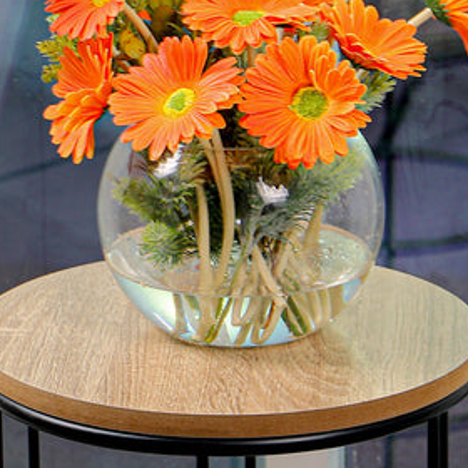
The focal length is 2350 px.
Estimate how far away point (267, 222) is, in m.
1.63
